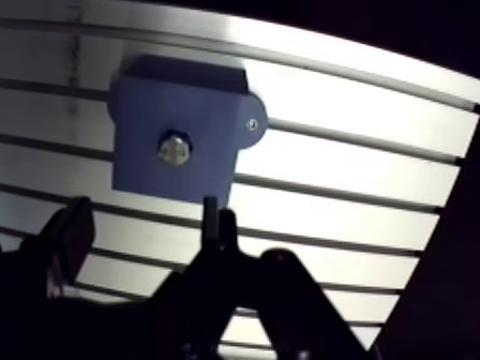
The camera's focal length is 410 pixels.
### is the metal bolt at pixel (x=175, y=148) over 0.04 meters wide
No

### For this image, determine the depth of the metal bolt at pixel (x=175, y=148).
232 millimeters, roughly.

